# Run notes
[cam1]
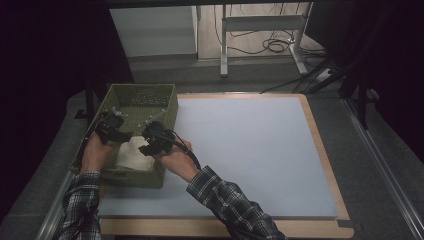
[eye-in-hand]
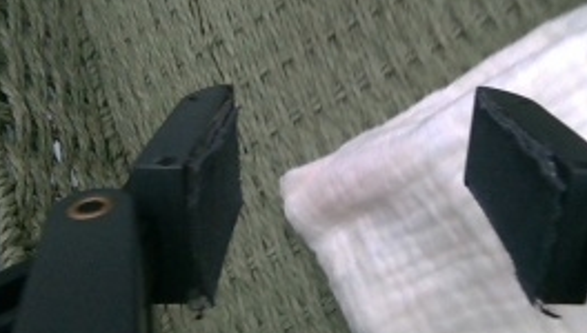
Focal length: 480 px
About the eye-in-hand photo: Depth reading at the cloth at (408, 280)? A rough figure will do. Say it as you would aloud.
One hundred fifty-two millimetres
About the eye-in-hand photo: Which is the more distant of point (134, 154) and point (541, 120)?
Point (134, 154)
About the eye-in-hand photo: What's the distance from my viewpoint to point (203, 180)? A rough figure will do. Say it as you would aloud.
Seventy-eight millimetres
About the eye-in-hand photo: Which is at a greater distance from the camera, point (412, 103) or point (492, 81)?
Point (412, 103)
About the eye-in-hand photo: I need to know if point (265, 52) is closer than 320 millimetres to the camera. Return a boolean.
True
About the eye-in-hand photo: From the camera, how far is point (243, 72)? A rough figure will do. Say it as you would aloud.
Two hundred six millimetres
